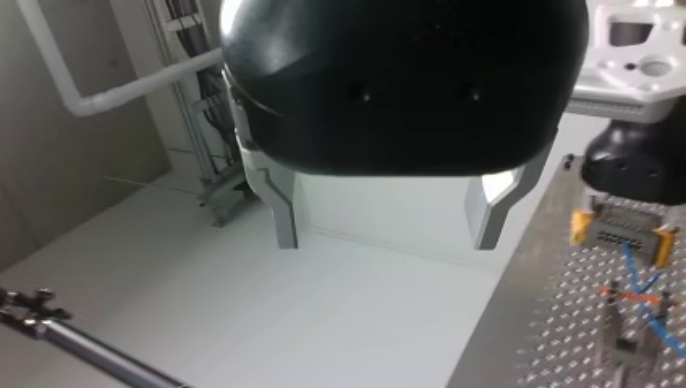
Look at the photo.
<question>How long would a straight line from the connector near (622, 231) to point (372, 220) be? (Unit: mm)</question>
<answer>1476 mm</answer>
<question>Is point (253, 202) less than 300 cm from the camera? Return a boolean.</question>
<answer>true</answer>
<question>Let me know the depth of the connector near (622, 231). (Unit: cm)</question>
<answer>33 cm</answer>
